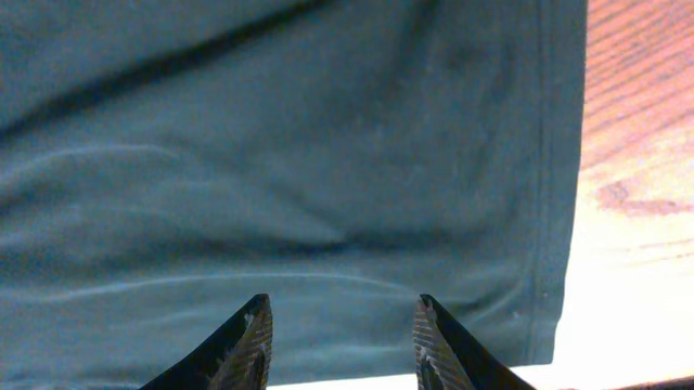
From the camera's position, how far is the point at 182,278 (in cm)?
24.1

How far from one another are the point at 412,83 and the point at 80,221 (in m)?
0.217

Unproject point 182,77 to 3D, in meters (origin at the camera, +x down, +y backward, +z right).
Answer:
(-0.057, -0.171, -0.079)

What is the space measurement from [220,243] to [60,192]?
0.098 meters

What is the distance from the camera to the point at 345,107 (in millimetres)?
177

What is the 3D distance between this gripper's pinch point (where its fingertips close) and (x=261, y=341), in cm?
2.2

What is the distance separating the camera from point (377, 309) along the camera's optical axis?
0.250 metres

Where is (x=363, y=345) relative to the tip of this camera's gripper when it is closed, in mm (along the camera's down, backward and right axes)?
(83, -177, 16)

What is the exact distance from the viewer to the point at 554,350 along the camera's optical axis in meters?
0.260

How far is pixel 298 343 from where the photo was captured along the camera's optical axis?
0.277 m

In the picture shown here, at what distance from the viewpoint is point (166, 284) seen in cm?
24.4

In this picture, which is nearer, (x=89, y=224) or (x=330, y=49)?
(x=330, y=49)

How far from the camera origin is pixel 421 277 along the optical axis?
9.12 inches

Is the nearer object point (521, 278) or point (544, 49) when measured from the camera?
point (544, 49)

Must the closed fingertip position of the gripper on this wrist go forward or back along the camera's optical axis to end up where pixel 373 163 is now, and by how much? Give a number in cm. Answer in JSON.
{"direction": "forward", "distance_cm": 9.7}

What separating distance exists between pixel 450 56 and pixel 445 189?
70mm

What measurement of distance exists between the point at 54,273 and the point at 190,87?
18.5 centimetres

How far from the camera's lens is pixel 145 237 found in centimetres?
22.7

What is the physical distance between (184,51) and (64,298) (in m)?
0.221

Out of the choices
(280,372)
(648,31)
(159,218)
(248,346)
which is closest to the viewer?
(248,346)

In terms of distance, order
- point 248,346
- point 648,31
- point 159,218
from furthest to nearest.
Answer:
point 159,218 → point 648,31 → point 248,346

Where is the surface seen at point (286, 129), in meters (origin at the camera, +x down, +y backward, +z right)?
(-0.033, -0.184, -0.030)

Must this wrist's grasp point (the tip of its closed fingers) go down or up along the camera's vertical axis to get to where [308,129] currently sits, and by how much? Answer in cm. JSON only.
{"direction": "up", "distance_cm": 6.8}

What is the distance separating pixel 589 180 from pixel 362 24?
0.145 m

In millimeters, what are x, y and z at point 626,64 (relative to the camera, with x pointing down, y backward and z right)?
(-58, -157, 127)

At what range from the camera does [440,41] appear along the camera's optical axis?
0.158 meters

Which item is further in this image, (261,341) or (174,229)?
(174,229)
